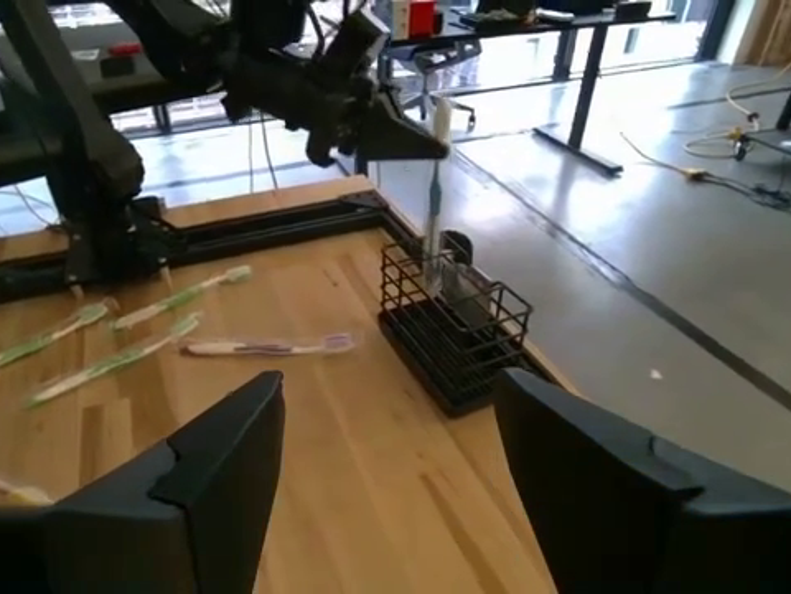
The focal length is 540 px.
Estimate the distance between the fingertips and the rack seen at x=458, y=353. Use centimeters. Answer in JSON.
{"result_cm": 43.0}
